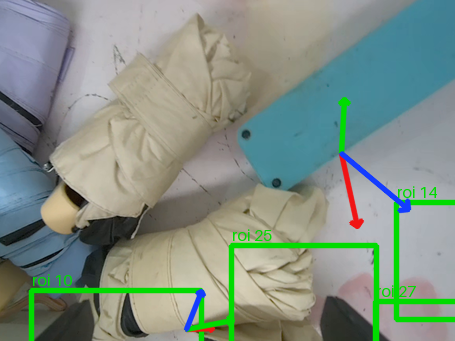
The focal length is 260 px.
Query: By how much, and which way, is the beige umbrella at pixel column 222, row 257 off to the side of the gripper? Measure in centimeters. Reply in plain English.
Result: Roughly 0.9 centimeters to the right.
